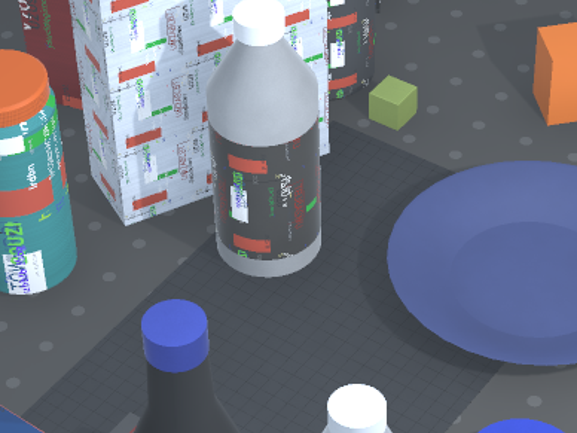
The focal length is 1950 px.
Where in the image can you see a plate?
(536,262)

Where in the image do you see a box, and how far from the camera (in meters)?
[179, 24], 1.185 meters

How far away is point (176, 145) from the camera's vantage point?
124.5 centimetres

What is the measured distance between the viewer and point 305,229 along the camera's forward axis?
3.992ft

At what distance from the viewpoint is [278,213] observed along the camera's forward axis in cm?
119.5

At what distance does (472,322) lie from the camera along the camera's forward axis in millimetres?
1189
